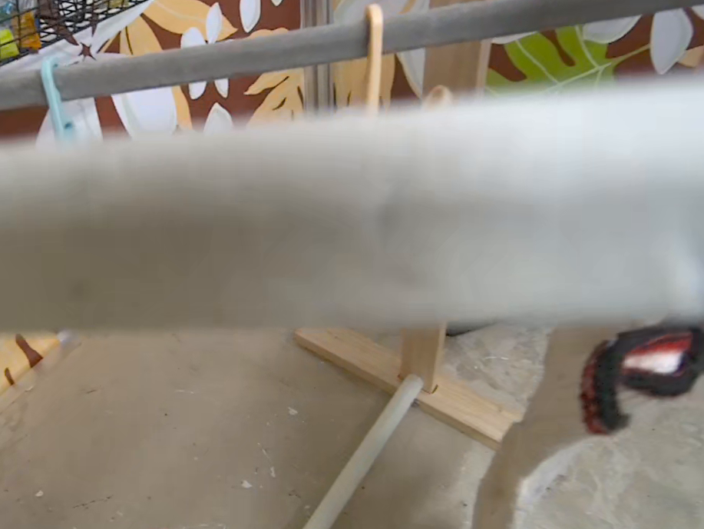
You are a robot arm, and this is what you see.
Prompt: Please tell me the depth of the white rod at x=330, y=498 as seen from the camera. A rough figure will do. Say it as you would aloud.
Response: three hundred fifty-seven millimetres

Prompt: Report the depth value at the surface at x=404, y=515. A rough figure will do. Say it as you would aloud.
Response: three hundred sixty-one millimetres

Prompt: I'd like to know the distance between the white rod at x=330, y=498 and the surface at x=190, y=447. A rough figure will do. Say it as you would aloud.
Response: one hundred eighteen millimetres

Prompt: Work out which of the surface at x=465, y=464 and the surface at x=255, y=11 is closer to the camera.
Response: the surface at x=465, y=464

